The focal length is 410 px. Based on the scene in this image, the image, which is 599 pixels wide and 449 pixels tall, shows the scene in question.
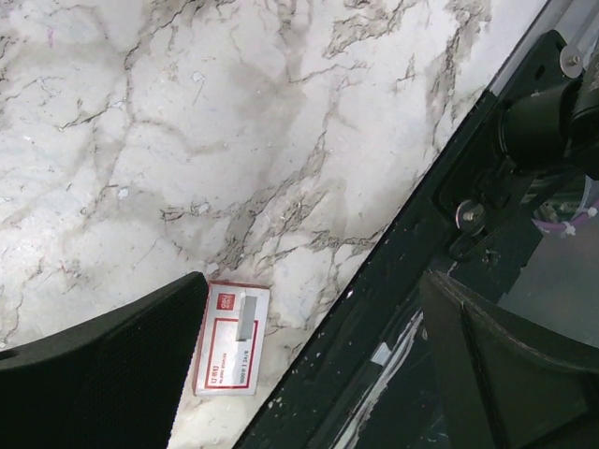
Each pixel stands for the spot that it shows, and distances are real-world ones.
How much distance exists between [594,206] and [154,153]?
38.8 centimetres

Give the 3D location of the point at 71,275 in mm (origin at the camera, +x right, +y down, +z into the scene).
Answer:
(-127, 29, 236)

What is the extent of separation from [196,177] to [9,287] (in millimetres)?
114

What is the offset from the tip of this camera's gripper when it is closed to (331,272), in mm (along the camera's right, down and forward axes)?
(18, 14, 137)

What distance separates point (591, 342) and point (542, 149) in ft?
0.728

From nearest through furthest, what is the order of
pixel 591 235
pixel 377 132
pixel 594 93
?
pixel 594 93 → pixel 377 132 → pixel 591 235

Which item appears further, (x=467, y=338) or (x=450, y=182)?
(x=450, y=182)

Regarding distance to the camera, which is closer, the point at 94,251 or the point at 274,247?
the point at 94,251

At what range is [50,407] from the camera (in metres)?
0.069

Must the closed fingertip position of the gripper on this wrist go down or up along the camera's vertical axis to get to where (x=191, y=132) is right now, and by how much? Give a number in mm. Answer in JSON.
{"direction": "up", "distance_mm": 77}

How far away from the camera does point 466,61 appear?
1.049 feet

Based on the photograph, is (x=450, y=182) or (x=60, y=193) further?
(x=450, y=182)

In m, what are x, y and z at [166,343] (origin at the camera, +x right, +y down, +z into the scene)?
(-0.037, 0.033, 0.115)

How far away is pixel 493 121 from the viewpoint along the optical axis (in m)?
0.321

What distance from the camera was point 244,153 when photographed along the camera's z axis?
26.5 centimetres

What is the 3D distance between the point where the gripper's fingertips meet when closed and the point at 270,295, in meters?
0.129

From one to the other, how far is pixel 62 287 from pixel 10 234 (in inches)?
1.49

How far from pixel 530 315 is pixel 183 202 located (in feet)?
1.007

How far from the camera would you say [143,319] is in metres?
0.103

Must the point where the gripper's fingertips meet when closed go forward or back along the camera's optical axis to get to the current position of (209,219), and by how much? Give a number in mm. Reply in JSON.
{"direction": "forward", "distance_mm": 110}

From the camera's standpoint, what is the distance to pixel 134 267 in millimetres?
246

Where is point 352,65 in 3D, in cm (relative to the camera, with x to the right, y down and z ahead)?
(3.8, -11.4, 28.7)

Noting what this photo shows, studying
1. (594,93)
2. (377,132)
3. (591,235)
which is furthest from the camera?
(591,235)

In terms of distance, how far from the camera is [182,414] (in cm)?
25.7

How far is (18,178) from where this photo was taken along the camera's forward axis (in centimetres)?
22.7

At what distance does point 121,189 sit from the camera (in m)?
0.243

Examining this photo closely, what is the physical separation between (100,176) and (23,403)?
7.76 inches
